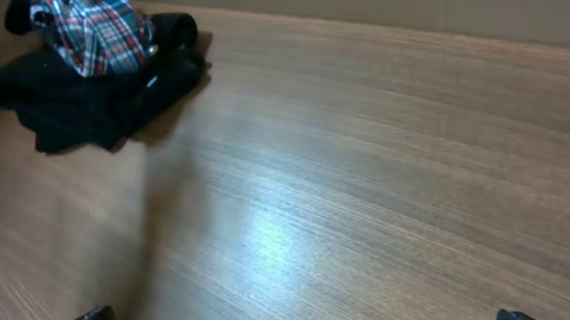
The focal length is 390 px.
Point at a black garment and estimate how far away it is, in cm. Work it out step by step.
Position in the image: (78, 110)
Endpoints: (18, 115), (204, 61)
Size in the image = √((204 - 18)² + (115 - 61)²) = 194 px
Physical size ≈ 29.7 cm
Depth = focal length × physical size / size in the image = 390 × 29.7 / 194 = 59.7 cm
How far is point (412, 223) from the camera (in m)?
0.368
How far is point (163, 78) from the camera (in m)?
0.542
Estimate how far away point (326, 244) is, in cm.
38.8
